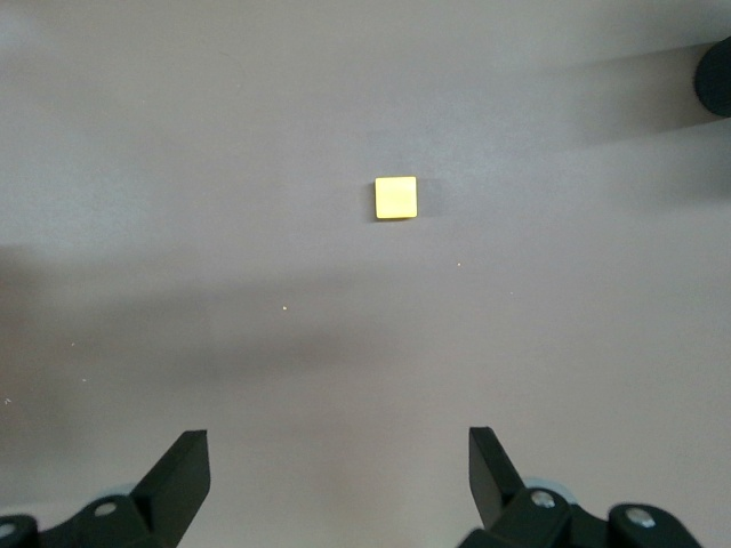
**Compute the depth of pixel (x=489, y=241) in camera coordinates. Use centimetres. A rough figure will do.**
59 centimeters

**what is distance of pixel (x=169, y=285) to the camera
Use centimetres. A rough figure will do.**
61 centimeters

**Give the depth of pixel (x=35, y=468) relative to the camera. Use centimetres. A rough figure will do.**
66 centimeters

